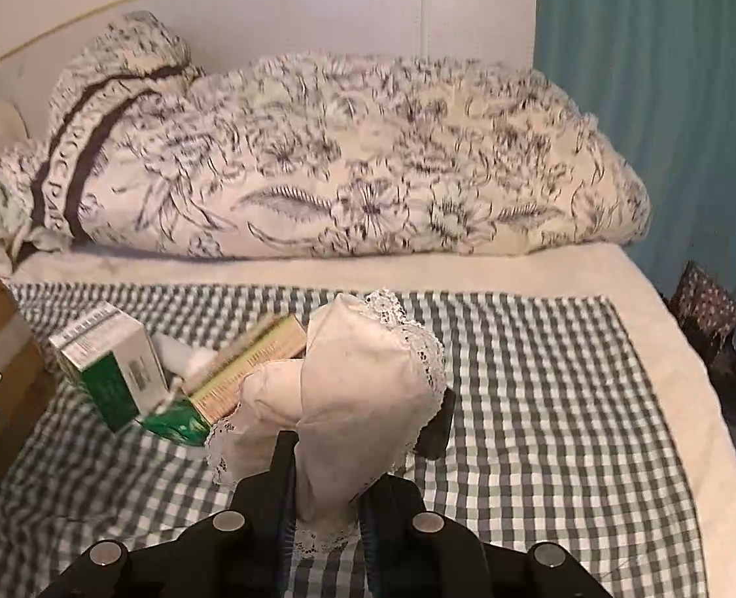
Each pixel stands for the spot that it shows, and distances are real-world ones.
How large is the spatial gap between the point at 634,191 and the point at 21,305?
1.090 metres

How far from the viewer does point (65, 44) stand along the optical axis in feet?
3.231

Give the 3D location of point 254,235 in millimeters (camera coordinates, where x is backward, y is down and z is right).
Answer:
(-536, -90, -154)

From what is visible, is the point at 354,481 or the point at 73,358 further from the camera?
the point at 73,358

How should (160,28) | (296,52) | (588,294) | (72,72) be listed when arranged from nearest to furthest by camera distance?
(588,294) < (72,72) < (160,28) < (296,52)

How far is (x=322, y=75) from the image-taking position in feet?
2.231

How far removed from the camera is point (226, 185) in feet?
1.708

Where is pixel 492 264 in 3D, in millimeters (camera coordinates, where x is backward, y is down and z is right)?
(-568, -52, 181)

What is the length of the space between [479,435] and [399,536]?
0.288 metres

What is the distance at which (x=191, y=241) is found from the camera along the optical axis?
1.745 feet

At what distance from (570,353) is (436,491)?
236 millimetres

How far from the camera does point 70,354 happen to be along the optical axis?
0.915 ft

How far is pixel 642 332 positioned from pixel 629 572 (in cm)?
32.0

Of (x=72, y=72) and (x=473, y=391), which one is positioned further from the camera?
(x=72, y=72)

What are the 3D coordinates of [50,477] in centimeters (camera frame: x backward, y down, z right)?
(-26.1, 16.0, -29.4)

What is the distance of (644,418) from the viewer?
0.329 meters

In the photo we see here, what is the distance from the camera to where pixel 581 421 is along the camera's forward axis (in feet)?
1.109

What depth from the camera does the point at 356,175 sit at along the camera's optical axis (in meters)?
0.544

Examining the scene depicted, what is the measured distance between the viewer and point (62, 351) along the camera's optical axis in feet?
0.922

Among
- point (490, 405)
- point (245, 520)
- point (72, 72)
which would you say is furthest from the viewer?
point (72, 72)

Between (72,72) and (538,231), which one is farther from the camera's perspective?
(72,72)

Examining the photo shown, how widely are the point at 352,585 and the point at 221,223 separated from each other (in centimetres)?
46.8

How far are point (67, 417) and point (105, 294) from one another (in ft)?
0.764
